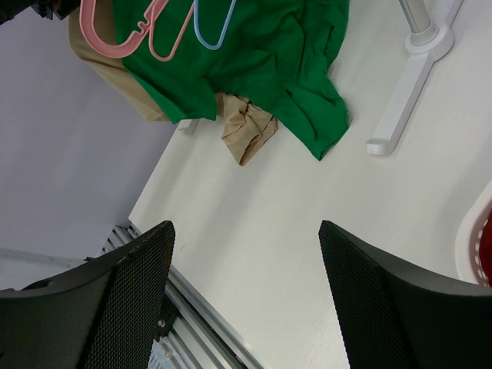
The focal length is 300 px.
<question>If the gripper moves 7 centimeters in the direction it points, is it still short of the white basket located at (x=467, y=246), or not? Write 1 for yes and 0 for no.</question>
<answer>0</answer>
<question>So is the white basket located at (x=467, y=246) left of the fingers, or right of them?</question>
<answer>right</answer>
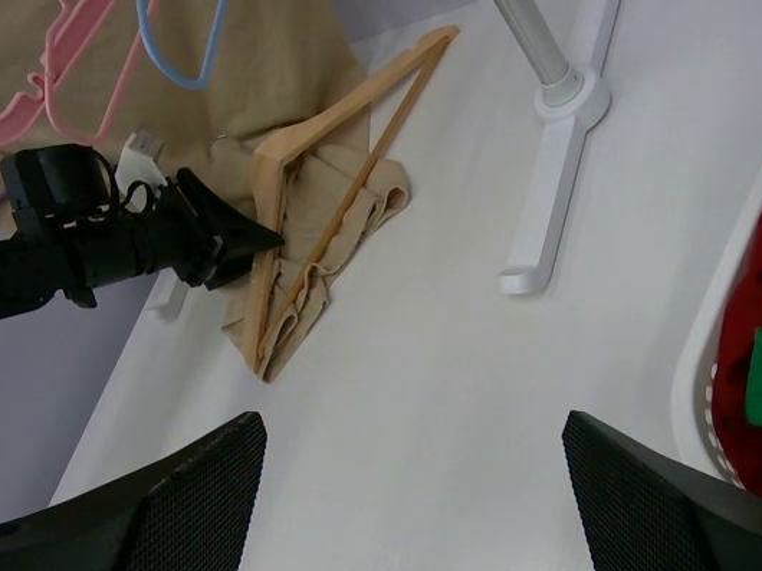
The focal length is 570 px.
<question>If the gripper moves 3 centimeters in the direction it points, is it still short of the white basket located at (x=692, y=389), or not? Write 1 for yes and 0 for no.</question>
<answer>1</answer>
<question>So is the white basket located at (x=692, y=389) left of the fingers, or right of them?</question>
<answer>right</answer>
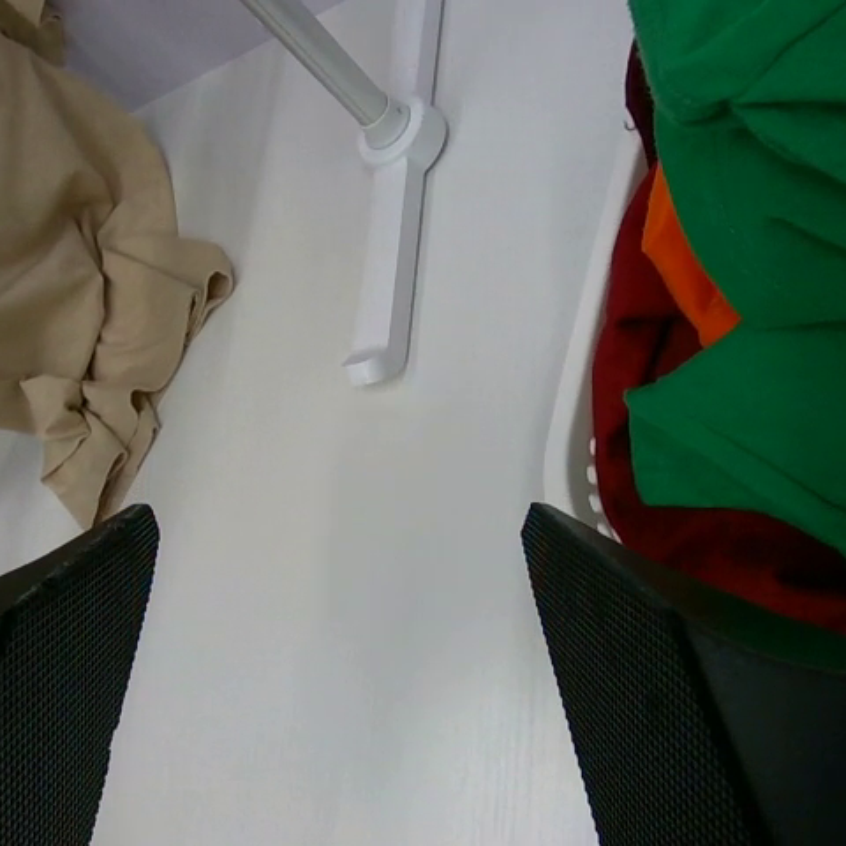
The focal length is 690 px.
<question>If the gripper moves 5 centimeters in the direction it points, is it still short of the white basket located at (x=568, y=467), or not? Write 1 for yes and 0 for no.</question>
<answer>1</answer>
<question>So is the white basket located at (x=568, y=467) left of the fingers, or right of them?</question>
<answer>right</answer>
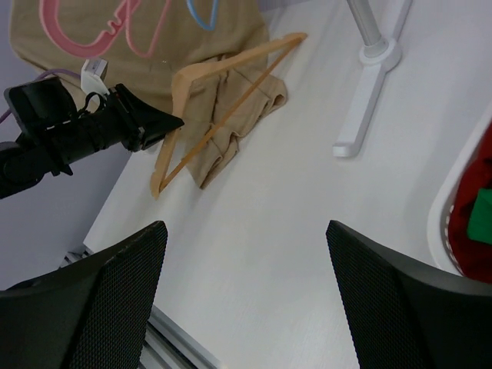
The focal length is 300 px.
<question>If the gripper moves 5 centimeters in the direction it points, is it still short of the white basket located at (x=438, y=221), or not? Write 1 for yes and 0 for no.</question>
<answer>1</answer>
<question>So is the white basket located at (x=438, y=221) left of the fingers, or right of them?</question>
<answer>right</answer>
